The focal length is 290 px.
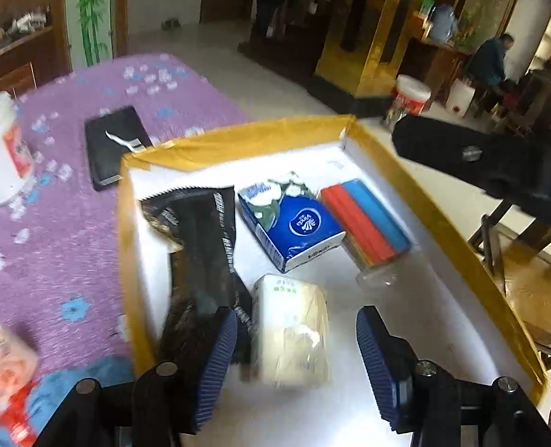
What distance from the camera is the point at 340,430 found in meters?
0.145

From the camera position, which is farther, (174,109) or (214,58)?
(214,58)

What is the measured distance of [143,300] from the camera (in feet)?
0.558

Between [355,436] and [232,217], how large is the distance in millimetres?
174

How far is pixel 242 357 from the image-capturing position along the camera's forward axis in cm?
16.8

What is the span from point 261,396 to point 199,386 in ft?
0.359

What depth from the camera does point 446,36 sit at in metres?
1.571

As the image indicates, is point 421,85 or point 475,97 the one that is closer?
point 421,85

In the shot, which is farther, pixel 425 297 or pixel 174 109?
pixel 174 109

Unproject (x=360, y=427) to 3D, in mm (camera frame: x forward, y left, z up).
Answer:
(147, -53, -130)

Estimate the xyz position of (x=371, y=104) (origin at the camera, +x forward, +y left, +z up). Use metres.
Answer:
(1.893, -0.675, 0.873)

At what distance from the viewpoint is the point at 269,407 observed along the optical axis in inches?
6.01

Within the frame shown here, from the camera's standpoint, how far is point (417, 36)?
58.69 inches

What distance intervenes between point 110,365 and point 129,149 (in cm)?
23.0

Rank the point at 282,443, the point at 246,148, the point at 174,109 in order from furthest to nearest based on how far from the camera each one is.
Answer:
1. the point at 174,109
2. the point at 246,148
3. the point at 282,443

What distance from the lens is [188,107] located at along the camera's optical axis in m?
0.370

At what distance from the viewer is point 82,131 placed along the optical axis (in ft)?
1.045

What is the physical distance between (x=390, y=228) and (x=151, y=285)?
0.638ft

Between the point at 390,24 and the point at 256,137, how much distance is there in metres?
1.770

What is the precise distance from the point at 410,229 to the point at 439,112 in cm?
274.9

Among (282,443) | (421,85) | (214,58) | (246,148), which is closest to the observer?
(282,443)

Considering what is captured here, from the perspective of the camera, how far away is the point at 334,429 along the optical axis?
145 mm

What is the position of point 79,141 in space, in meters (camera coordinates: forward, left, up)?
(0.304, 0.255, 0.109)
